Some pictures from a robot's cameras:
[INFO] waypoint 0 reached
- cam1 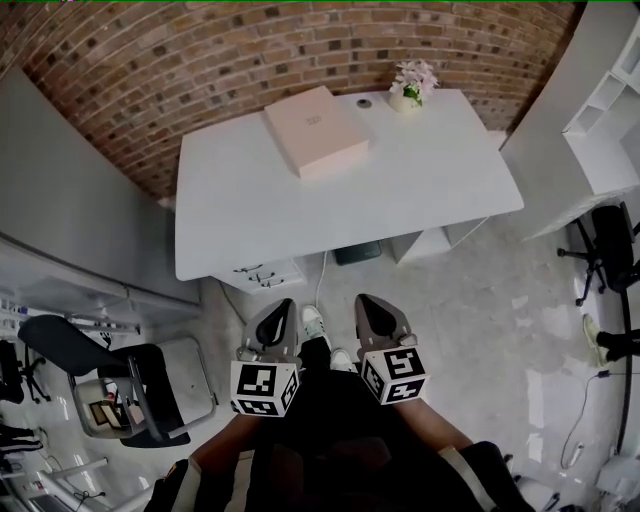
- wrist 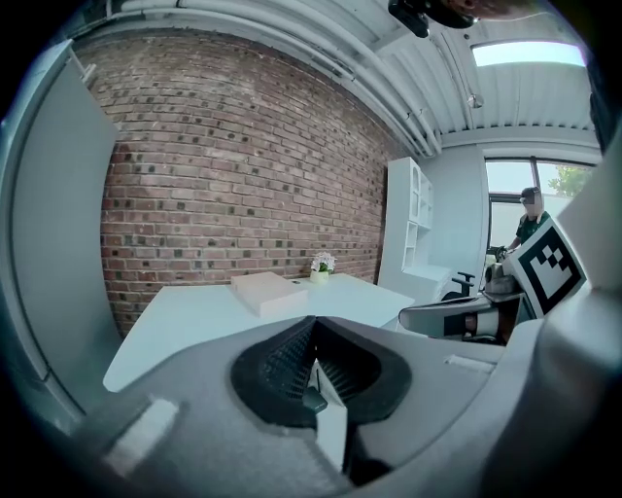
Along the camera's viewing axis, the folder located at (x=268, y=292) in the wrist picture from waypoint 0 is 1.9 feet out.
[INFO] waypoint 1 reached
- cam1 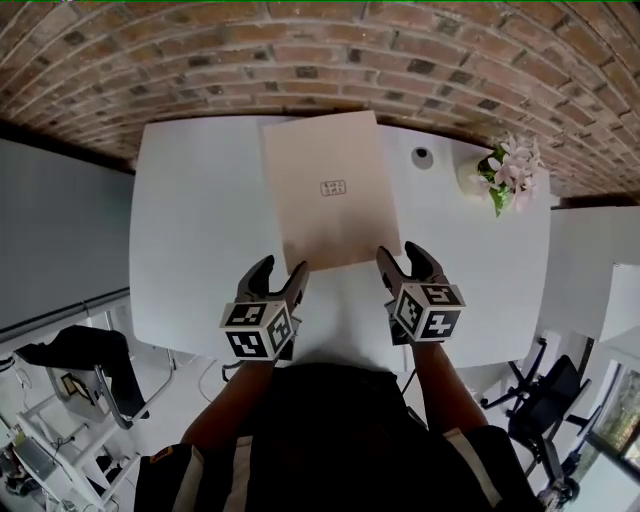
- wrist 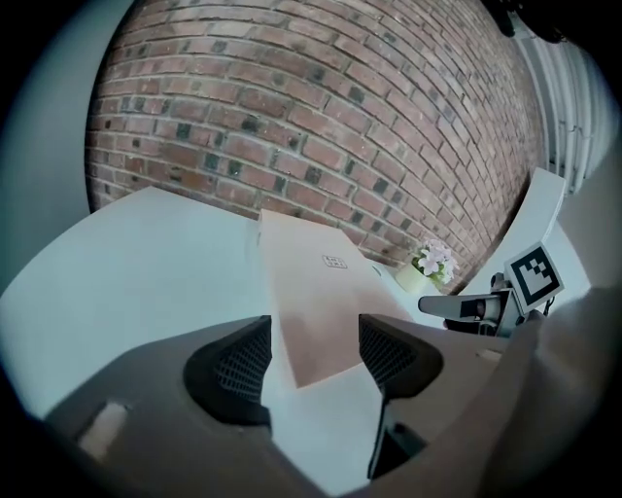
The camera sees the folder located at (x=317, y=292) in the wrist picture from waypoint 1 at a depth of 0.6 feet.
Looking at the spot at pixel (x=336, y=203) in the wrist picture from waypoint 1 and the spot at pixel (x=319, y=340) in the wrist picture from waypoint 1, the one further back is the spot at pixel (x=336, y=203) in the wrist picture from waypoint 1.
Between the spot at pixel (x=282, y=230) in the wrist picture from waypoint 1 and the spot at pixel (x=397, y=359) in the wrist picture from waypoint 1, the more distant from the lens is the spot at pixel (x=282, y=230) in the wrist picture from waypoint 1.
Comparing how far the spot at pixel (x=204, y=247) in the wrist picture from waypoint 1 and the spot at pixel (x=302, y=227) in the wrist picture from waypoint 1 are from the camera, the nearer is the spot at pixel (x=204, y=247) in the wrist picture from waypoint 1.
